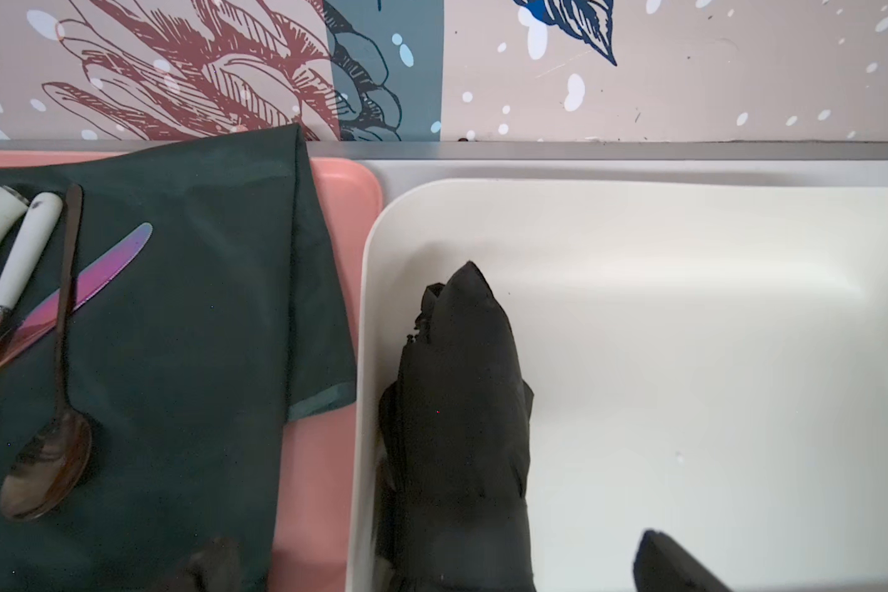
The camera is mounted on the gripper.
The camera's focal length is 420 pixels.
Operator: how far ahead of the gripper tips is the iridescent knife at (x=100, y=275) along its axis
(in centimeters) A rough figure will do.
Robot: Something like 19 cm.
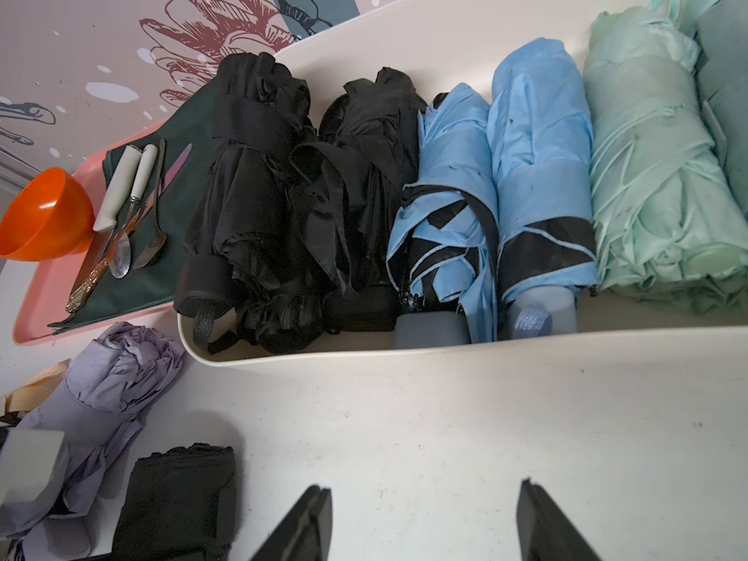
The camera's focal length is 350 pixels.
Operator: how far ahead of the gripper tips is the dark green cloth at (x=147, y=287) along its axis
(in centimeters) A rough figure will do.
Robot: Something like 27 cm.
